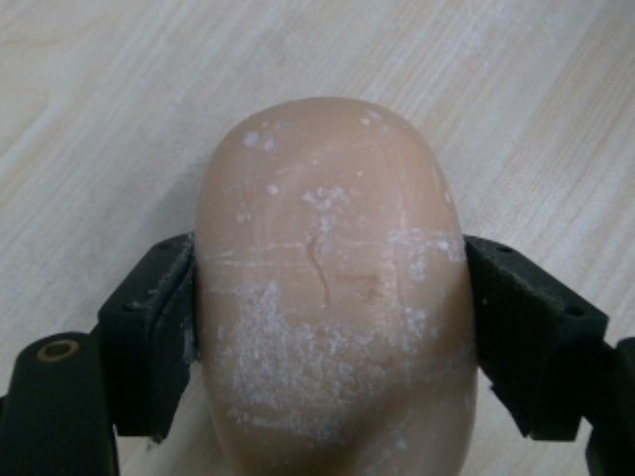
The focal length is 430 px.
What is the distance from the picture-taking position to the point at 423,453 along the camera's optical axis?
3.00 inches

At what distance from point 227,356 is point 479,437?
86 mm

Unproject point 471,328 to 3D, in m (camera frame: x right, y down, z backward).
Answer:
(0.030, 0.018, -0.087)

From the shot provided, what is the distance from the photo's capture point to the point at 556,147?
0.470 feet

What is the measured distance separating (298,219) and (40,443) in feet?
0.165

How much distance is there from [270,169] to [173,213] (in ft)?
0.181

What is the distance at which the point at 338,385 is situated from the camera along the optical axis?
7.4 centimetres

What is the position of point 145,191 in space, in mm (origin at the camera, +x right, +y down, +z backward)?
(-51, -14, -125)

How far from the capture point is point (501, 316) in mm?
83

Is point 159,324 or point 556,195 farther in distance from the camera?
point 556,195

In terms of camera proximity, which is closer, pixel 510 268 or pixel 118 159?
pixel 510 268

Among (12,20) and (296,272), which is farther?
(12,20)

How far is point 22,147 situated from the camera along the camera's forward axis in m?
0.123

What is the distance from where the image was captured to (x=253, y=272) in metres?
0.078

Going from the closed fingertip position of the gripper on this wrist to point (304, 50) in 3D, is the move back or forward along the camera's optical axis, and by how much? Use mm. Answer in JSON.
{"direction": "forward", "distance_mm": 25}

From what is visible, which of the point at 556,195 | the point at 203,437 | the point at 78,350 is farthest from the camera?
the point at 556,195

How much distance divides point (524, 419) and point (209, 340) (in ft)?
0.190

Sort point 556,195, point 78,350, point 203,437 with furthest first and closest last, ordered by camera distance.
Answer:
point 556,195 > point 203,437 > point 78,350

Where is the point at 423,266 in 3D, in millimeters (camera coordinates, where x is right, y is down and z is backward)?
(19, 5, -81)

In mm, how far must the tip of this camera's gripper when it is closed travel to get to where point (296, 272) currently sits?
38

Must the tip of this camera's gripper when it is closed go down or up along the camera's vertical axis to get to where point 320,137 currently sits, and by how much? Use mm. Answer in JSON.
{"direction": "up", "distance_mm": 27}

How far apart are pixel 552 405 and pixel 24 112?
152 mm

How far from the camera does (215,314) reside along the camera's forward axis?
7.9cm

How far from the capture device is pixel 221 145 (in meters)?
0.091

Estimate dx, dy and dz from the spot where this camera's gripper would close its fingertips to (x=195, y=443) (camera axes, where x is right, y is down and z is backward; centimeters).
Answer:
(-3.6, 4.9, -0.1)

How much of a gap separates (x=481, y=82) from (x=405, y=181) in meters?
0.081

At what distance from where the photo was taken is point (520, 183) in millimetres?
140
